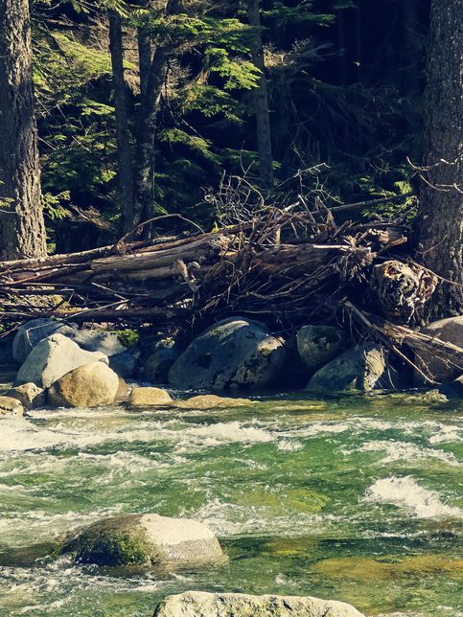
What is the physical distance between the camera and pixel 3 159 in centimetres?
1558

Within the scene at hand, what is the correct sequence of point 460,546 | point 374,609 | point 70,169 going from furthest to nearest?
point 70,169 → point 460,546 → point 374,609

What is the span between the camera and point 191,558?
629cm

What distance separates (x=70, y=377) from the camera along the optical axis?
1146 centimetres

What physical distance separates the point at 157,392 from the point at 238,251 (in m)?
2.36

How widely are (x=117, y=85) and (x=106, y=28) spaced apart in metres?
3.38

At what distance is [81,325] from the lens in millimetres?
14411

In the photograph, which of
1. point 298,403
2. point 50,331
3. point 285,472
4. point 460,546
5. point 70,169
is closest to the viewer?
point 460,546

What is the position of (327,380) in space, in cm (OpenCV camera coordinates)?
(110, 83, 1186)

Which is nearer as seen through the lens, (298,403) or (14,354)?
(298,403)

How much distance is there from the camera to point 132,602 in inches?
223

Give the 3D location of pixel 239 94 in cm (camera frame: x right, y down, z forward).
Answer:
(17, -465, 2271)

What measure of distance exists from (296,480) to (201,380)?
4.06 meters

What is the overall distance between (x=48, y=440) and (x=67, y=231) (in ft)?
37.0

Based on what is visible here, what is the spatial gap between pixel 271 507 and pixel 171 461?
1476mm

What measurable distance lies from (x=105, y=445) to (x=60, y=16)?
14843 millimetres

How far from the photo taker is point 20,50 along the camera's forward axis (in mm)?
15595

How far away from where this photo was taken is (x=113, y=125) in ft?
64.3

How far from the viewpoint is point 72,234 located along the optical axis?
20684 mm

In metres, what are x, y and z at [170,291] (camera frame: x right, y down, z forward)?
(-0.80, -0.22, 13.55)

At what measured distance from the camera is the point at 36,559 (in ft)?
20.8

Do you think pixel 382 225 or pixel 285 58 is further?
pixel 285 58

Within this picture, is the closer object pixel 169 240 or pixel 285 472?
pixel 285 472
